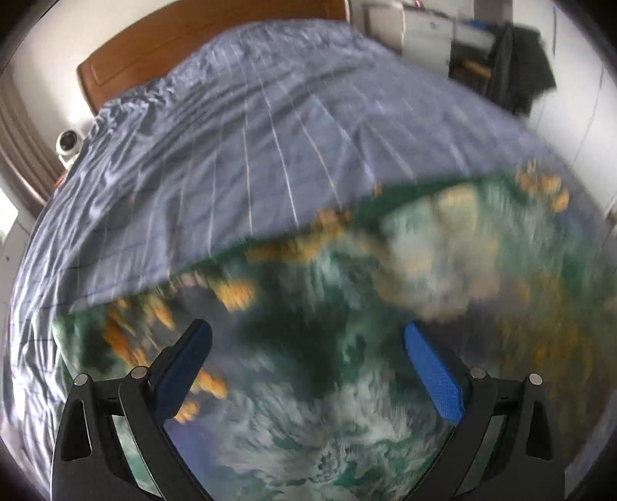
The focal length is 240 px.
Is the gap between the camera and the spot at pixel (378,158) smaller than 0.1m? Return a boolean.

false

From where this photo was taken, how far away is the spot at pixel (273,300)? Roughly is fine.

0.13m

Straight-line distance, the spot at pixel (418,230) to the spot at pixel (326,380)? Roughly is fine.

0.10m

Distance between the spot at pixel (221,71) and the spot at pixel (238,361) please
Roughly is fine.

1.16m

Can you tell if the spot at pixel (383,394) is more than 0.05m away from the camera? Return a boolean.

true

